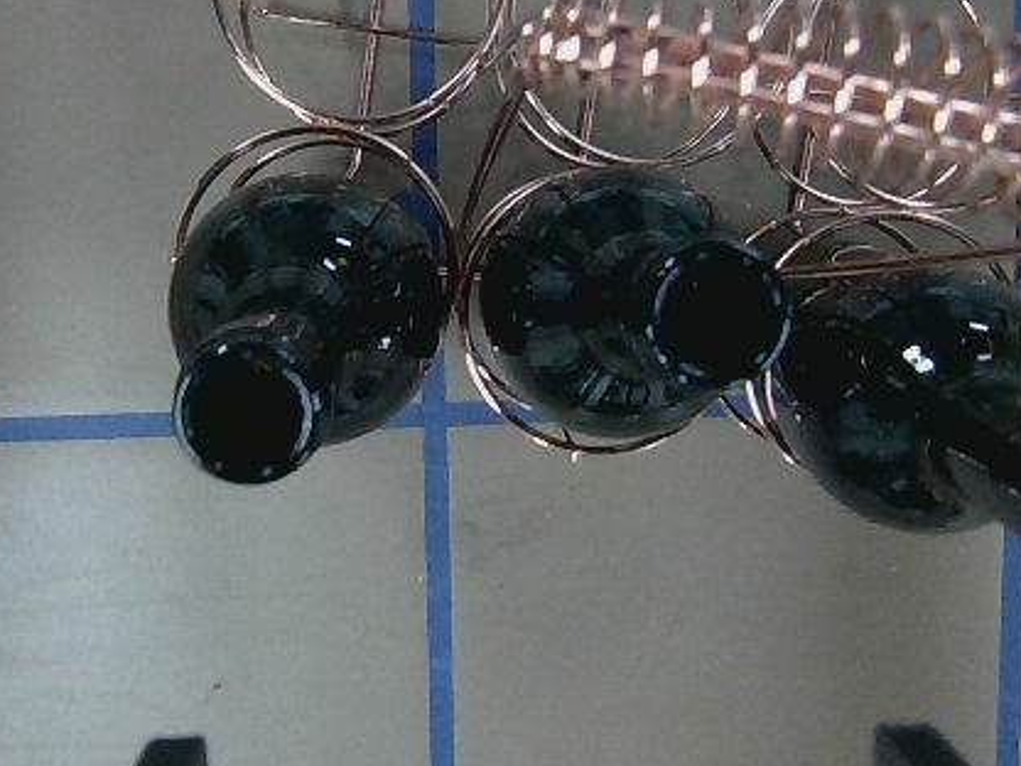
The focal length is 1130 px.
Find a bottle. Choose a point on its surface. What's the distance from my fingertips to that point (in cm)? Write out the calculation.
Where the fingertips would meet: at (535, 760), depth ~ 16.0 cm
Bottle: at (305, 371), depth ~ 19.2 cm
Ahead = object depth - fingertip depth = 19.2 - 16.0 = 3.2 cm
Right of the fingertips ~ -3.7 cm
Down from the fingertips ~ -5.4 cm
Distance = sqrt(ahead**2 + right**2 + down**2) = sqrt(3.2**2 + (-3.7)**2 + (-5.4)**2) = 7.3 cm
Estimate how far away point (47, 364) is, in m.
0.447
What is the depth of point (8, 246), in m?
0.442
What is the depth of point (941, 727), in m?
0.470
